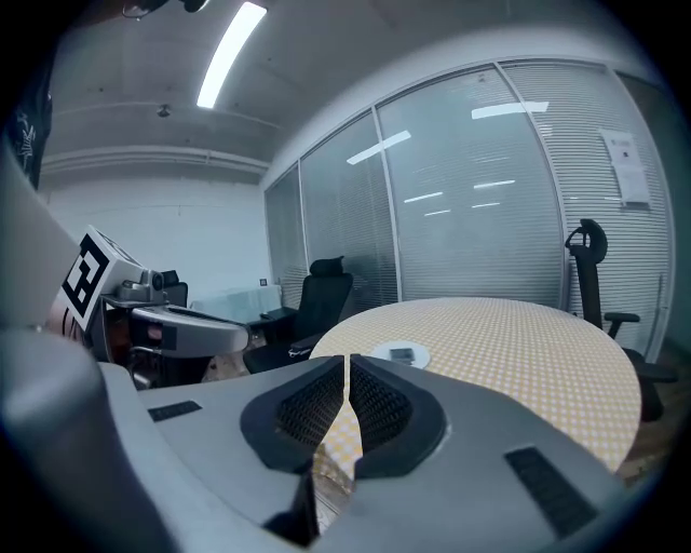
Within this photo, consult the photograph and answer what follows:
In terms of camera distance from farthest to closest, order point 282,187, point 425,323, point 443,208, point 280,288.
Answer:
point 280,288 → point 282,187 → point 443,208 → point 425,323

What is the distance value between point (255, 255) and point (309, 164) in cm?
164.0

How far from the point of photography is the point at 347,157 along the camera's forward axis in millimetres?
1304

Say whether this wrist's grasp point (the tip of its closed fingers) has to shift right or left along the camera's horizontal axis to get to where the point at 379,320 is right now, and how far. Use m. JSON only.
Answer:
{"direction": "right", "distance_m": 0.148}

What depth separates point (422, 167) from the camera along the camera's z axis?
0.927m

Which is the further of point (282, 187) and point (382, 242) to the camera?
point (282, 187)

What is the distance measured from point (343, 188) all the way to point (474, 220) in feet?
3.557

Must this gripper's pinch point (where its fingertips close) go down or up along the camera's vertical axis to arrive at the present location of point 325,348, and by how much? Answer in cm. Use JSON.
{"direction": "down", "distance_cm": 17.5}

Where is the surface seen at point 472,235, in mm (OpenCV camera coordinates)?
(743, -237, 814)

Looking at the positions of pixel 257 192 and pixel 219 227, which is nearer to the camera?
pixel 219 227

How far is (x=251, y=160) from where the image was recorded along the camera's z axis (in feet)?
6.296

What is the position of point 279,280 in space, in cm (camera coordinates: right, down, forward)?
(-103.6, 6.5, 240.5)

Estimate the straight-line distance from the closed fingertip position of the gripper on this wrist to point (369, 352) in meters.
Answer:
0.379

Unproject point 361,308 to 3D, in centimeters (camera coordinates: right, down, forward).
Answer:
(13.2, 29.2, 145.6)

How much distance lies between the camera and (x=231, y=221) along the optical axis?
86.69 inches

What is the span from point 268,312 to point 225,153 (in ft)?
7.351

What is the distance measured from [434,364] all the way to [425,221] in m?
0.917

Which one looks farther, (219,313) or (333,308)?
(219,313)

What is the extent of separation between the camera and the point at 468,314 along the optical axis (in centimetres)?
57.2

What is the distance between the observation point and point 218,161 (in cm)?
164.5

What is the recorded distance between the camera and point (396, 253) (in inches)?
45.14

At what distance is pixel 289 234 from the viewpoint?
2032 mm

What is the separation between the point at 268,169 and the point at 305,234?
1.553m

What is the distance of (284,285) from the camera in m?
2.308

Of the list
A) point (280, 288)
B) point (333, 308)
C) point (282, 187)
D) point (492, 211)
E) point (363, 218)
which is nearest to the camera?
point (492, 211)

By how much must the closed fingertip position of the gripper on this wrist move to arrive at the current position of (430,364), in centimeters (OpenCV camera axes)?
(20.7, 15.9, 23.3)

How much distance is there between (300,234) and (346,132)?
3.931 feet
